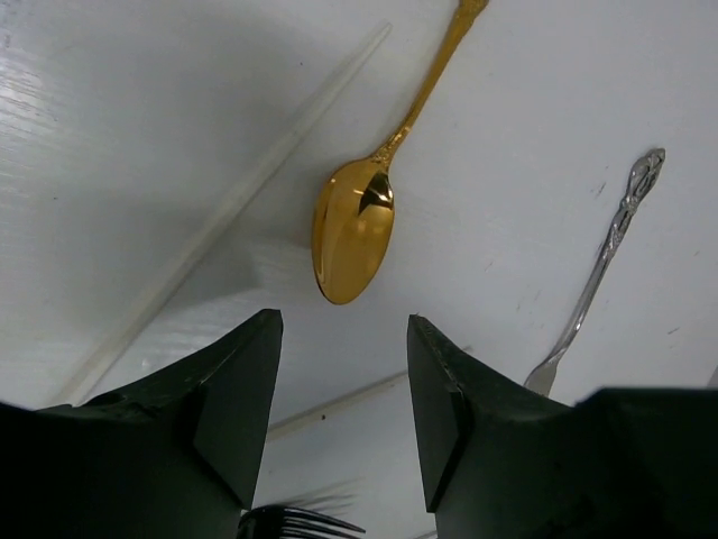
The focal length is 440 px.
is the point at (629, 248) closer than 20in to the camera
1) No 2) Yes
2)
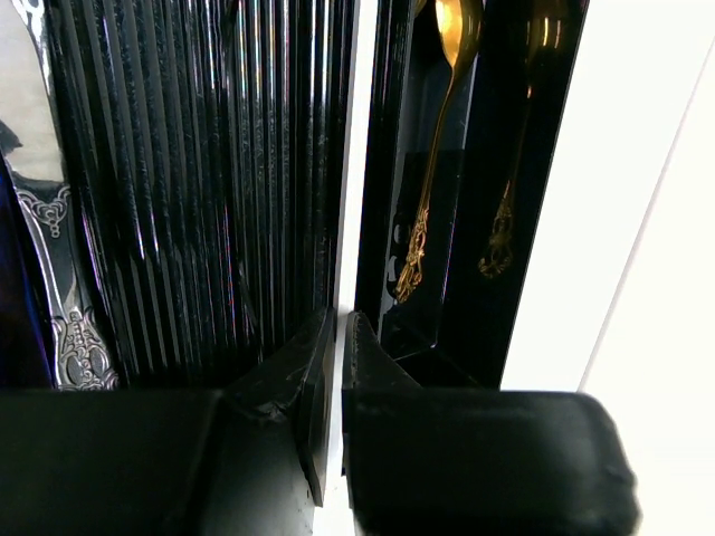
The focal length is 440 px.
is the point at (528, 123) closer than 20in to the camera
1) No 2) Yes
2)
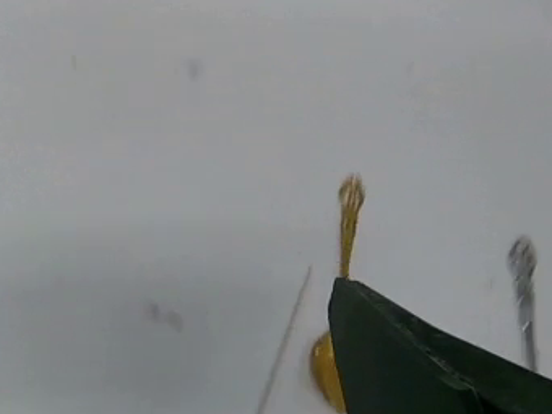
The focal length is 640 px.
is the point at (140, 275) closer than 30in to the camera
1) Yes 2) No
1)
